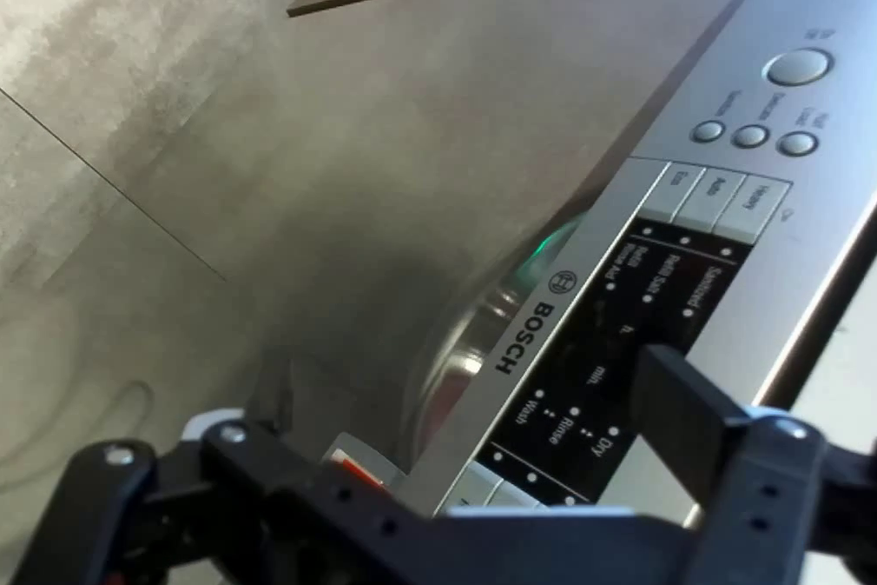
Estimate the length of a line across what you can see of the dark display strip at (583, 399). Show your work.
Actual size: about 12.2 cm
Opposite edges: (528, 492), (687, 230)
Apparent size = sqrt((687 - 528)^2 + (492 - 230)^2) = 306 px
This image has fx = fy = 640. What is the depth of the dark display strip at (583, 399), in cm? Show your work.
Depth = focal length * actual size / apparent size = 640 * 12.2 / 306 = 25.5 cm
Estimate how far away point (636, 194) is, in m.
0.281
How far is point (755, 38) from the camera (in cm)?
29.8
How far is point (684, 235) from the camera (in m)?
0.255
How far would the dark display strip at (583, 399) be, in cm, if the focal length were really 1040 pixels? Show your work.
Depth = focal length * actual size / apparent size = 1040 * 12.2 / 306 = 41.5 cm
